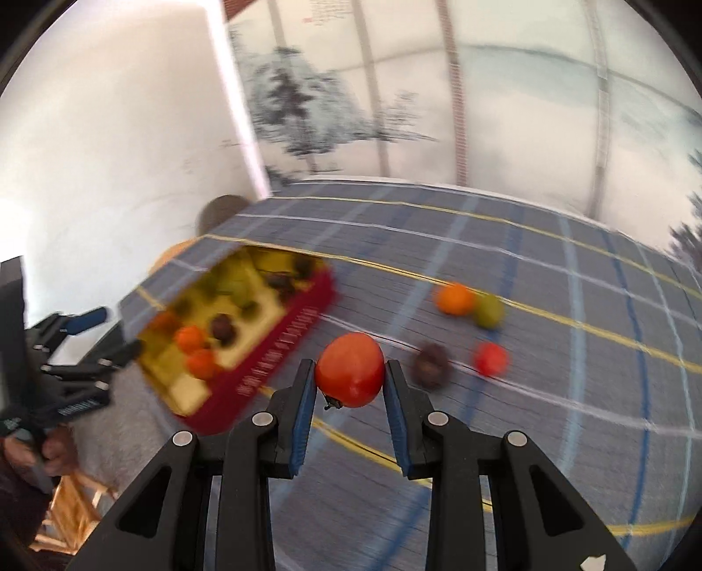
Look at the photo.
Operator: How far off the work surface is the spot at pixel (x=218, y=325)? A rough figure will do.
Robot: 20 mm
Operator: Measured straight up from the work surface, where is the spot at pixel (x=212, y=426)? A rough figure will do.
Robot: 17 mm
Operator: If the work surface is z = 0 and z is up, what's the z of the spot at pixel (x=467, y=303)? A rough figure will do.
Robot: 19 mm
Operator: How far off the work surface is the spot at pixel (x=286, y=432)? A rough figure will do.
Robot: 147 mm
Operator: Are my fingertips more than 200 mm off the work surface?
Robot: no
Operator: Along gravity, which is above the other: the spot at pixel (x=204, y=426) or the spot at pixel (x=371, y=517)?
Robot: the spot at pixel (x=204, y=426)
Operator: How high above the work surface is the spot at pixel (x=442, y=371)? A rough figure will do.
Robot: 19 mm
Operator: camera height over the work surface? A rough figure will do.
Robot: 212 mm
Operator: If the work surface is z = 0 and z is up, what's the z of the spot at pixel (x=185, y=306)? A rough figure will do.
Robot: 30 mm
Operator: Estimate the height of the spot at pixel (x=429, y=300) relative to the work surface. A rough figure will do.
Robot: 0 mm
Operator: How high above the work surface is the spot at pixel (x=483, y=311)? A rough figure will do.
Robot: 23 mm
